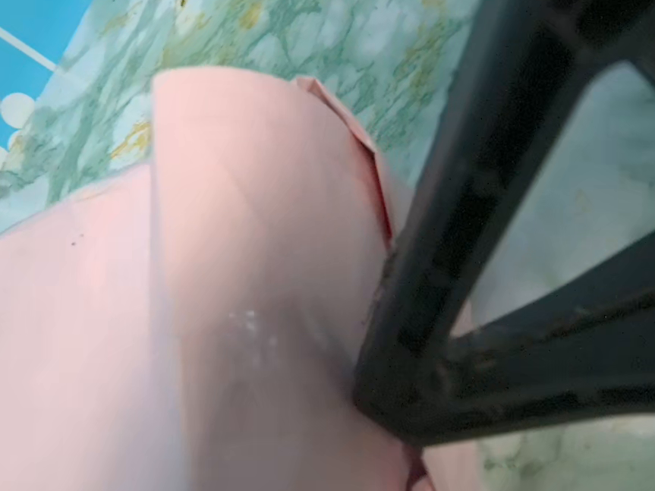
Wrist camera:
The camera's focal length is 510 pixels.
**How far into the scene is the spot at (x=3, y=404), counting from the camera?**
0.134 m

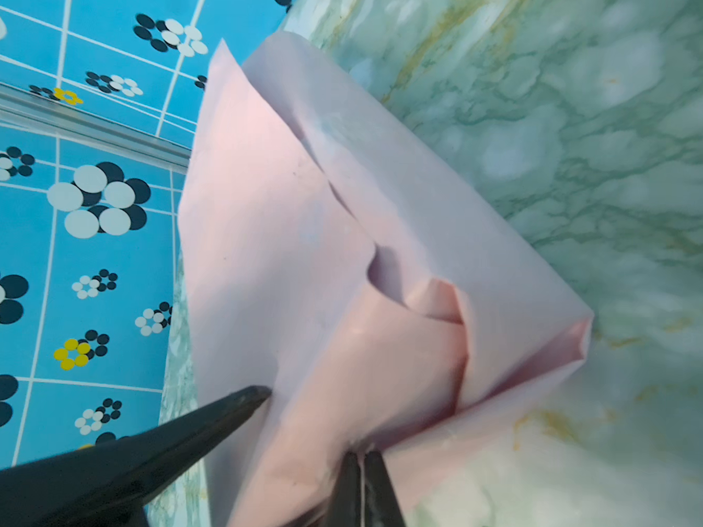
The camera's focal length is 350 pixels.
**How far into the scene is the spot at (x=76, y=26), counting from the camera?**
0.455 m

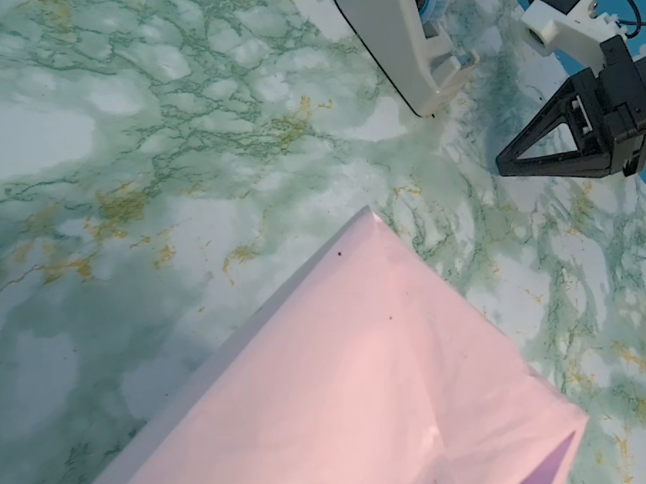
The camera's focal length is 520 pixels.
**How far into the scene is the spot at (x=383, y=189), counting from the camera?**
0.338 m

